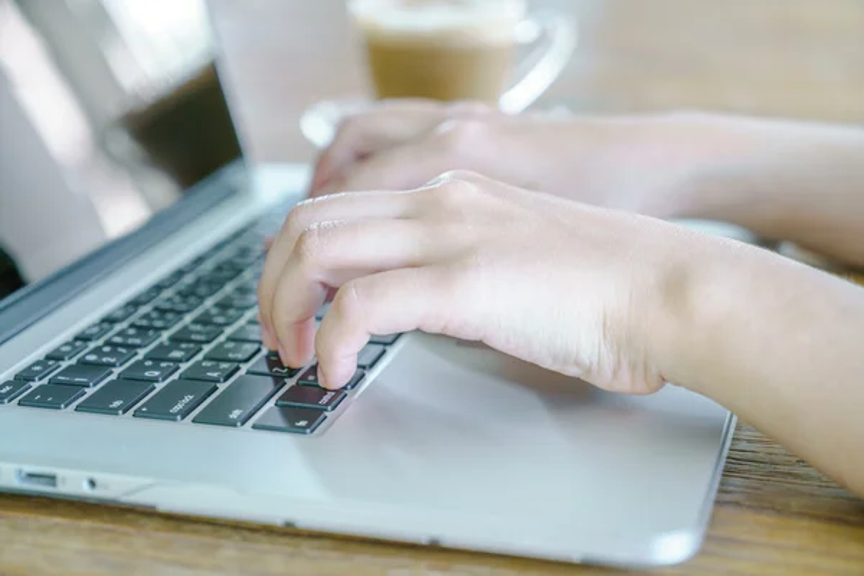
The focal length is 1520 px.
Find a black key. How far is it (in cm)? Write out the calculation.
Pixel: (239, 401)
Endpoints: (198, 422), (280, 379)
Span in pixels = √((280 − 198)² + (422 − 379)²) = 93 px
True span ≈ 2.5 cm
Depth = focal length × true span / span in pixels = 1520 × 2.5 / 93 = 40.9 cm
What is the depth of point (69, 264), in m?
0.504
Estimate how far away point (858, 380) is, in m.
0.372
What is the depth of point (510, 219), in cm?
40.9
